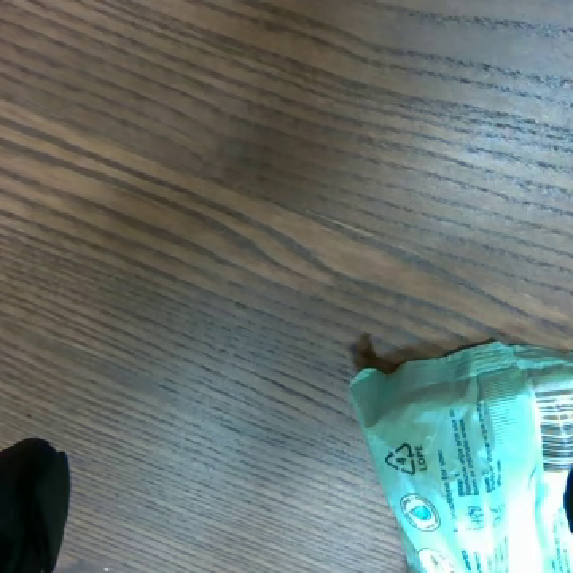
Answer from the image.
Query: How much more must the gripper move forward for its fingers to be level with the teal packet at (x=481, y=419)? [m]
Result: 0.044 m
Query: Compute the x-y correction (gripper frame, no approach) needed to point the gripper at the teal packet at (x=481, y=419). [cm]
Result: right: 5.0 cm; down: 2.6 cm
